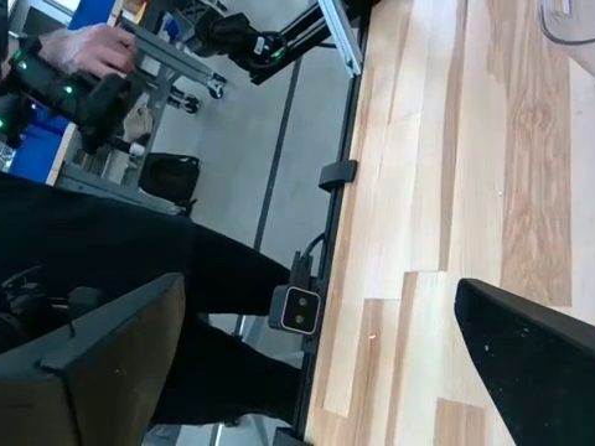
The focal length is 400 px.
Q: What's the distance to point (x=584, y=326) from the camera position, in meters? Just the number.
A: 0.078
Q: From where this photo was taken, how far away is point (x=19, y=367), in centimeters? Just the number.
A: 5.7
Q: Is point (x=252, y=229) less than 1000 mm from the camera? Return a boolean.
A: false
